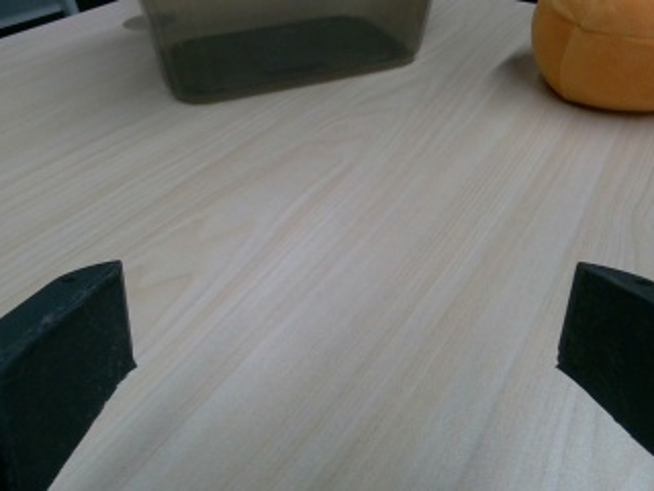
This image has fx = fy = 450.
The range from the camera to the surface at (330,121) is 28.8 cm.
Looking through the camera, the surface at (278,338) is about 17.4 cm away.
The range from the camera to the surface at (76,412) is 7.2 cm.
The z-distance from the camera to the surface at (313,428) is 15.0 cm.
Out of the surface at (148,43) and the surface at (593,356), the one further from the camera is the surface at (148,43).
